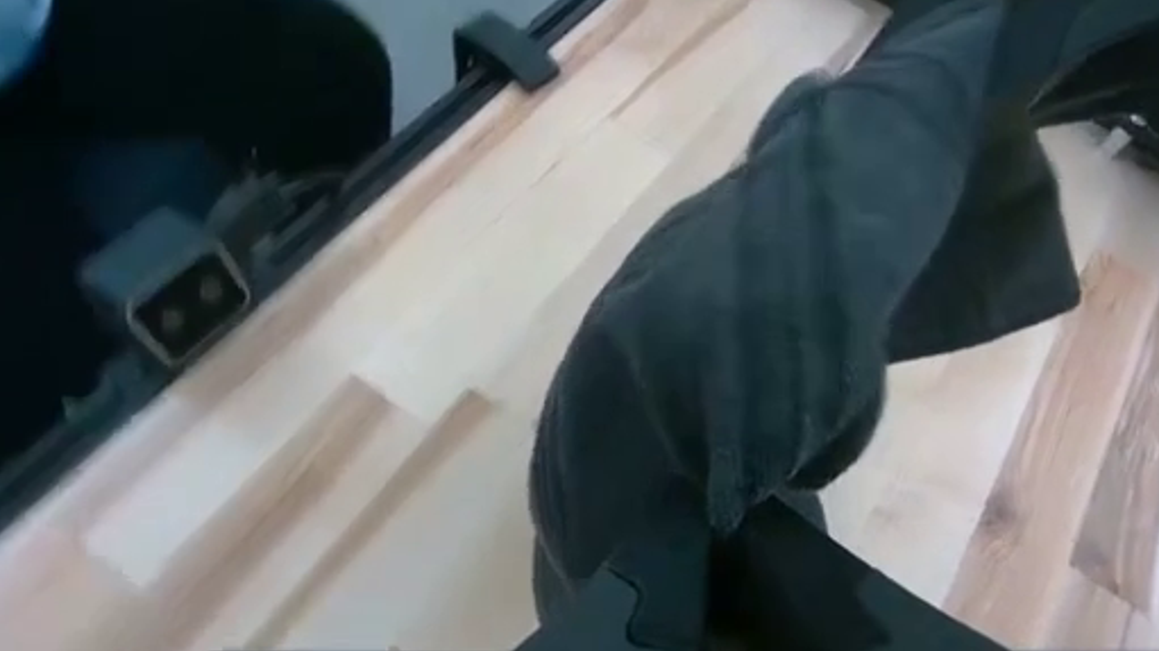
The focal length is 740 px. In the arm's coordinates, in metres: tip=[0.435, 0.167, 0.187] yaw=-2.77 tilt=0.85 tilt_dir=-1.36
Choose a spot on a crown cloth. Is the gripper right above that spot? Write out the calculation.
Crown cloth: at (797, 350)
Where the gripper would land: (713, 498)
Gap right in the image ≈ 0.006 m
Gap up in the image ≈ 0.014 m
Image right, in the arm's axes = (cos(yaw), sin(yaw)) = (cos(-2.77), sin(-2.77)) = (-0.932, -0.363)
Image up, in the arm's axes = (-sin(yaw), cos(yaw)) = (0.363, -0.932)
Move = gap right * image right + gap up * image up = 0.006 * (-0.932, -0.363) + 0.014 * (0.363, -0.932) = (-0.001, -0.015) m
New position = tip + move = (0.435, 0.167) + (-0.001, -0.015) = (0.434, 0.152) m
Distance to move = sqrt((-0.001)^2 + (-0.015)^2) = 0.015 m
Lined up (within 0.02 m)? 0.015 < 0.02, so yes
